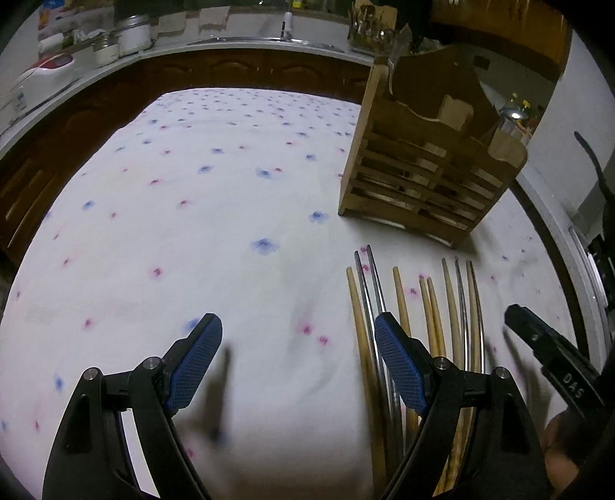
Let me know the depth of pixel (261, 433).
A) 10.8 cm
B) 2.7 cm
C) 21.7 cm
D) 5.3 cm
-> A
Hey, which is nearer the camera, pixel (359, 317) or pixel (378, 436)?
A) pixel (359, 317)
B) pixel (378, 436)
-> B
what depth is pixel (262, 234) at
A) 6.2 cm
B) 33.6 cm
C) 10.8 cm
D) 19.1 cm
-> D
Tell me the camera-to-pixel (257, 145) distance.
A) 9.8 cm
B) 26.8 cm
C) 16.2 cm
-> B
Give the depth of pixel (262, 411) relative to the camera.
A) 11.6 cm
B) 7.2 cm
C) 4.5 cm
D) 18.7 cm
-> A
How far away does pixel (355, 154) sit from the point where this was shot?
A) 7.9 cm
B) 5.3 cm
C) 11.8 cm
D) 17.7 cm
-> D
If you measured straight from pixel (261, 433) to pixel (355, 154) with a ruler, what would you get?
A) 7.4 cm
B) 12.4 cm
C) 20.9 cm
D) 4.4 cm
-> C
